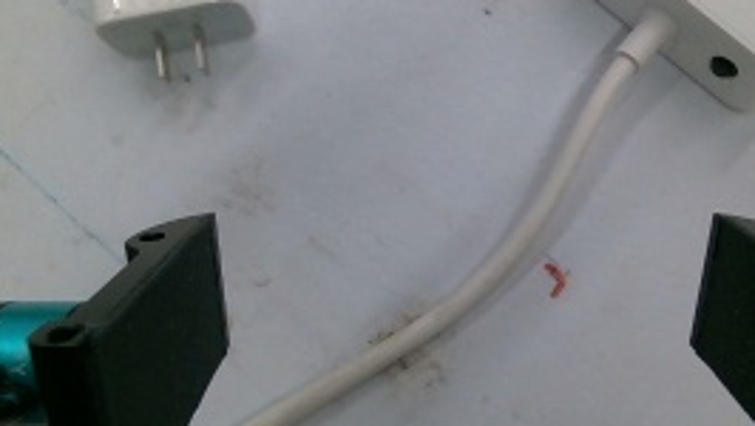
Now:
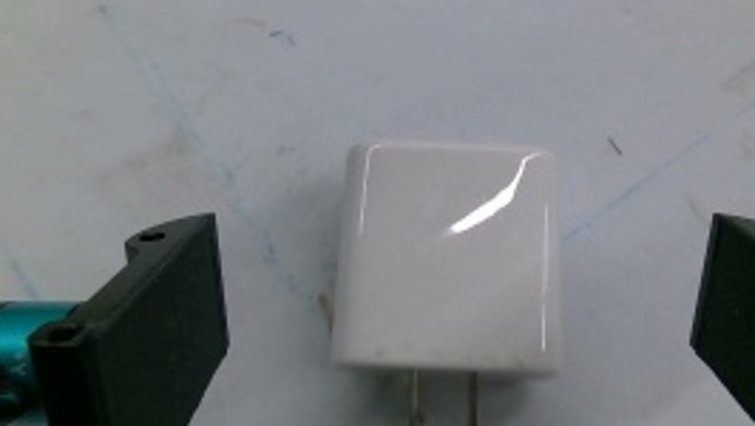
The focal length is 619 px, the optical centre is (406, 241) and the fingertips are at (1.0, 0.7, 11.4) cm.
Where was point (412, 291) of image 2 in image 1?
out of view
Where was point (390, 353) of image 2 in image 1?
[123, 10]
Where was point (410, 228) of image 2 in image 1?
out of view
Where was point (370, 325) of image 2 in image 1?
out of view
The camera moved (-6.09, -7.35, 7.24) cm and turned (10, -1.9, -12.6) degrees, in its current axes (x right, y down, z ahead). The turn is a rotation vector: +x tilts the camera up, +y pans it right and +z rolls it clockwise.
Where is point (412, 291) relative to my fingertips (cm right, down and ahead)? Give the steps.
In image 1: out of view, so can't triangulate
Depth ≈ 12.6 cm
Right of the camera = (x − centre x) × depth ÷ focal length = (412 − 406) × 12.6 ÷ 619 = 0.1 cm
Down from the camera = (y − centre y) × depth ÷ focal length = (291 − 241) × 12.6 ÷ 619 = 1.0 cm
Offset = (right, down, depth) − fingertips = (0.1, 1.0, 12.6) − (1.0, 0.7, 11.4) = (-0.9, 0.3, 1.2) cm
Between the fingers? maybe
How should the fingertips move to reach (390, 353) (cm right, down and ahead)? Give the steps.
In image 1: (123, 10)
Lens distortion: small
Without the rotation = (123, 10) rotated by (-10, 1.9, 12.6) degrees = (204, 79)
Disparity in y = 79 − 353 = -274 px
Pixels from centre = 79 − 241 = -162 px
Depth = (focal length × move down − pixels from centre × move ahead) ÷ disparity = (619 × (-7.35) − (-162) × 7.24) ÷ (-274) = (-4549.65 − (-1172.88)) ÷ (-274) = -3376.77 ÷ (-274) = 12.3 cm
Right of the camera = (x − centre x) × depth ÷ focal length = (390 − 406) × 12.3 ÷ 619 = -0.3 cm
Down from the camera = (y − centre y) × depth ÷ focal length = (353 − 241) × 12.3 ÷ 619 = 2.2 cm
Offset = (right, down, depth) − fingertips = (-0.3, 2.2, 12.3) − (1.0, 0.7, 11.4) = (-1.3, 1.5, 0.9) cm
Between the fingers? maybe
